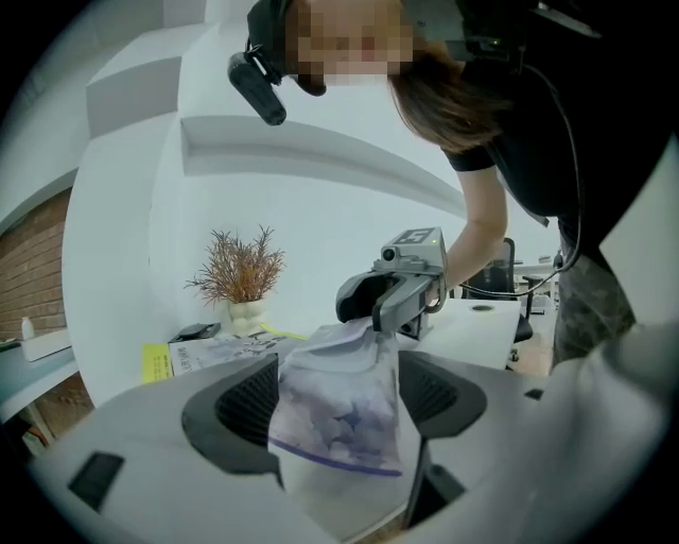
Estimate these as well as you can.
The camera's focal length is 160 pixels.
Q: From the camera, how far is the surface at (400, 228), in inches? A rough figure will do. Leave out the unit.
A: 37
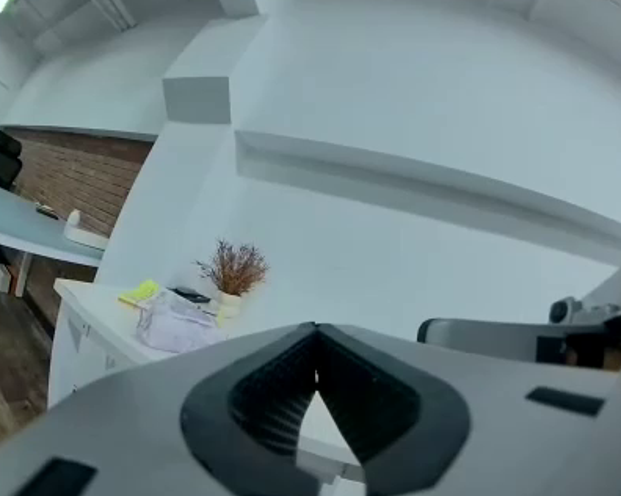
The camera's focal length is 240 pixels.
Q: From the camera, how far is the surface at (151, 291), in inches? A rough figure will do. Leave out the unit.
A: 25
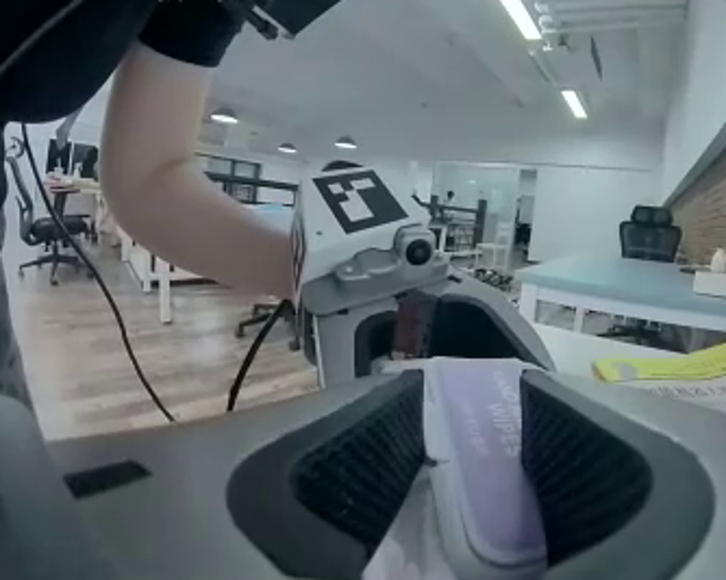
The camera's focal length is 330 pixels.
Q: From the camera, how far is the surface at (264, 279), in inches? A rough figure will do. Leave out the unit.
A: 12
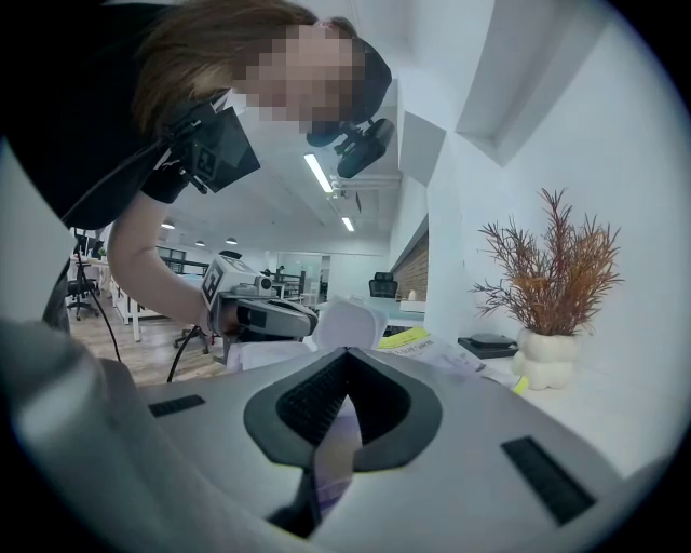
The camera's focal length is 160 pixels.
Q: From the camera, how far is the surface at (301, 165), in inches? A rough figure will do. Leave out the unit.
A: 118
